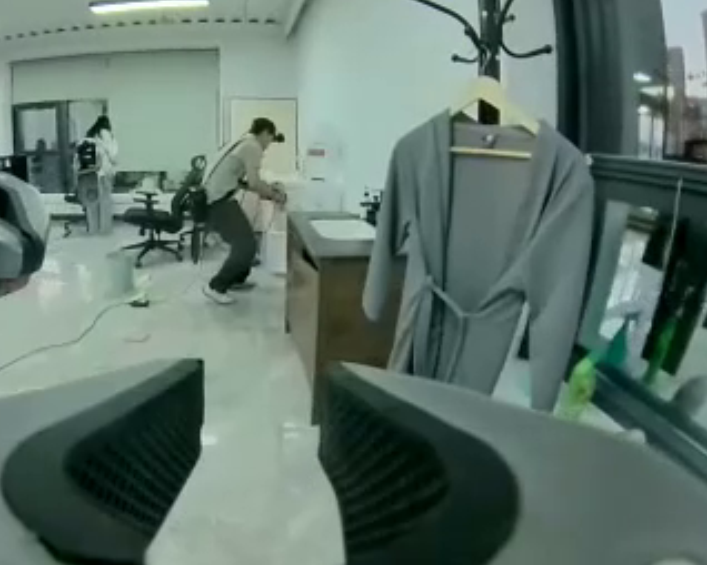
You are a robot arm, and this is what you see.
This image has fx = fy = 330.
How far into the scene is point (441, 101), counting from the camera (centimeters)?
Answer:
122.6
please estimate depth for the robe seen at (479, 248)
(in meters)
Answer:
0.706
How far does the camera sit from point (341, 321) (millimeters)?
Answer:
1284
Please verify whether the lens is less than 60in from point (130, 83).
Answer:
no
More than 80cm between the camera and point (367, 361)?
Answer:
yes
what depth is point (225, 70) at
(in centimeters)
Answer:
335.2
